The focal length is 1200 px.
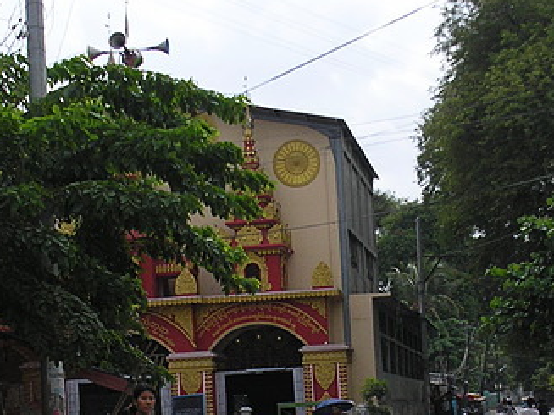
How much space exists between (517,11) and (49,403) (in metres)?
27.5

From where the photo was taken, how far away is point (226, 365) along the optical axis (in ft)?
129

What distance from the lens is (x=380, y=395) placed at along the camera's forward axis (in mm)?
37720

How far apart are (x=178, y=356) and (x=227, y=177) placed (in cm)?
2472

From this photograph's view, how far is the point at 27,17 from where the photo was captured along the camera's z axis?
14.8 metres

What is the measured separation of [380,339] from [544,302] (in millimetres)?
10974

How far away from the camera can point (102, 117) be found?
13194 mm

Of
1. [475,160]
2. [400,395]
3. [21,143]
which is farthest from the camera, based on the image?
[400,395]

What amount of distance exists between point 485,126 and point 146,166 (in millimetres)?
23031

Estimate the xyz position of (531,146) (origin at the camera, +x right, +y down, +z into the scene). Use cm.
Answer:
(736, -175, 3500)

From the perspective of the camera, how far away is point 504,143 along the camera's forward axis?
35361 millimetres

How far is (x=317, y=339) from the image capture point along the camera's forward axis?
38.3 meters

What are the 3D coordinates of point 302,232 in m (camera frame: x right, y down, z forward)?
(0.84, 0.85, 39.76)

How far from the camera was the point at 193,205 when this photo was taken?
43.7ft

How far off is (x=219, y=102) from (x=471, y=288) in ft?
128

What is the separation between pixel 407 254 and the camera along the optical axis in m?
65.7

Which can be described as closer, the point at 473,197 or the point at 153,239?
the point at 153,239

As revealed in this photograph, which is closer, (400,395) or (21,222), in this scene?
(21,222)

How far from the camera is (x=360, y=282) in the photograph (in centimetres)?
4236

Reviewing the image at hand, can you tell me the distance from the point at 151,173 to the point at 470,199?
24575mm

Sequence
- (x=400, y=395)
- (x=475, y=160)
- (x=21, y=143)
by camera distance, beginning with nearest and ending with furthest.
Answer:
(x=21, y=143), (x=475, y=160), (x=400, y=395)

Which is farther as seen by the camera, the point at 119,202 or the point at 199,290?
the point at 199,290

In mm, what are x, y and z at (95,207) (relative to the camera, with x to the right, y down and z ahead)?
(-1930, 4, 12870)
